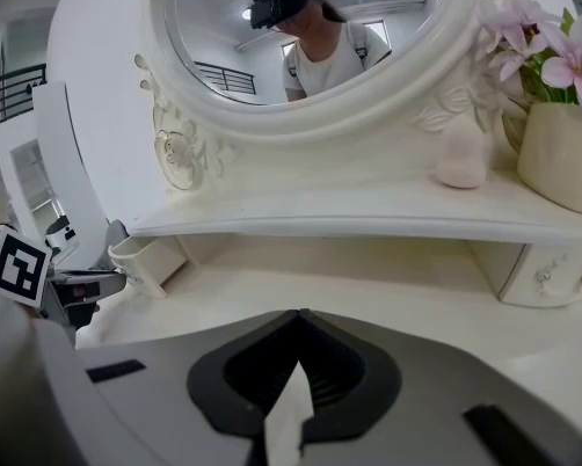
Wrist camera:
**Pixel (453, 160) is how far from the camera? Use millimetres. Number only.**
96

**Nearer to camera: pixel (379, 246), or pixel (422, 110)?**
pixel (422, 110)

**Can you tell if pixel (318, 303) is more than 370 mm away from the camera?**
No.

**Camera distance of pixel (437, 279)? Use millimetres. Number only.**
139

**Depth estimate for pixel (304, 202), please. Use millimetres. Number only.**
154

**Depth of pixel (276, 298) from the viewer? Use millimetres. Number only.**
184

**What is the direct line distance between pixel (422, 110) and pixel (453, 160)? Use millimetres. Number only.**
77

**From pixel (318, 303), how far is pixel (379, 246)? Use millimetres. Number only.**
104

